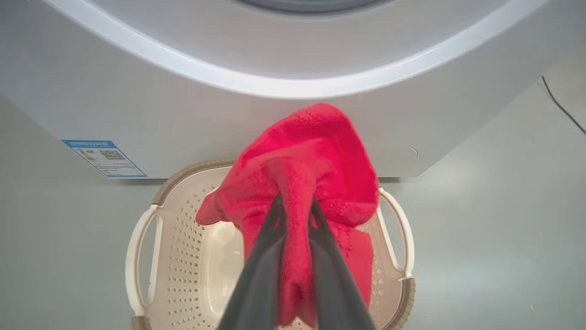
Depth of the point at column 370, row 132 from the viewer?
Maybe 28.7cm.

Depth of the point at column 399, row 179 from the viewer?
Maybe 52.9cm.

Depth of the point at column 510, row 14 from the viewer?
Maybe 16.3cm.

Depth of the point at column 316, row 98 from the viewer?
Maybe 23.4cm.

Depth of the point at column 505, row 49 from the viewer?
Maybe 18.4cm.

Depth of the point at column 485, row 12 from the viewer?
Maybe 16.5cm.

